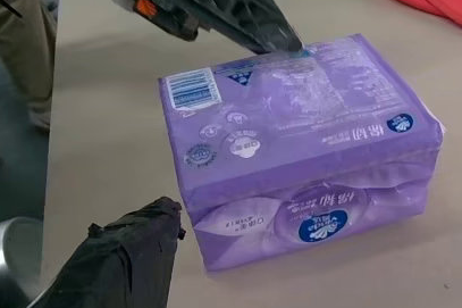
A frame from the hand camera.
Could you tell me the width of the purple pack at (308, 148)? about 11.8 centimetres
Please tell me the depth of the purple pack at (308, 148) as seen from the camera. about 19.5 centimetres
